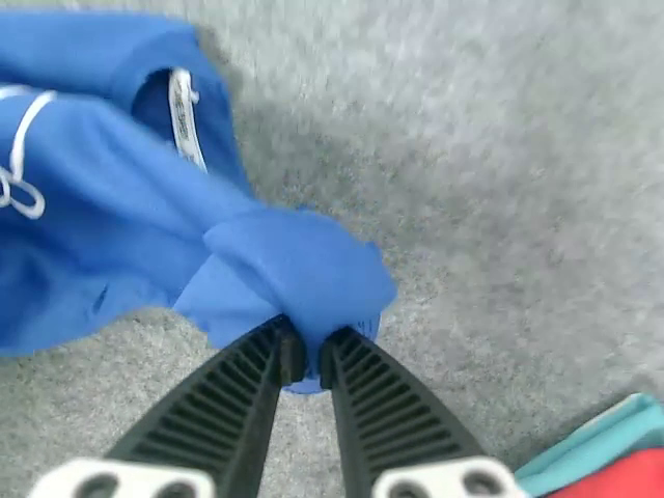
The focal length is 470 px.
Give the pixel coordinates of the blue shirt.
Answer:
(126,239)

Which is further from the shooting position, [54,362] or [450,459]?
[54,362]

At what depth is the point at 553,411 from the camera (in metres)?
0.26

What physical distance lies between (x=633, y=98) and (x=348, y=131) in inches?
6.16

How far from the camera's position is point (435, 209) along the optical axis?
243 mm

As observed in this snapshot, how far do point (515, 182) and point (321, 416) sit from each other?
6.26 inches

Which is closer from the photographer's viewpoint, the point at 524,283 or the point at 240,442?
the point at 240,442

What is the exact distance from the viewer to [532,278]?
252 millimetres

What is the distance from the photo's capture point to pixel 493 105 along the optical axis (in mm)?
243

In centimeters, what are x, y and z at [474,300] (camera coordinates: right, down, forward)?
(7.0, 2.7, 24.8)

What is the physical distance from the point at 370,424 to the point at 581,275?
0.21 m

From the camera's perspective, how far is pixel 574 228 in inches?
9.97

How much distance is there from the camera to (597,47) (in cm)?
24.7

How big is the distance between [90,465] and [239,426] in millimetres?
26

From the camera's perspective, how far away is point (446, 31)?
23.7 centimetres

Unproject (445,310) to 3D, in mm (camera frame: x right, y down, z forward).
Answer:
(55, 32, 247)

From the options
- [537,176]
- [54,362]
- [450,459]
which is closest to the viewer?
[450,459]

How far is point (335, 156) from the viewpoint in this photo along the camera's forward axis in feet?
0.77
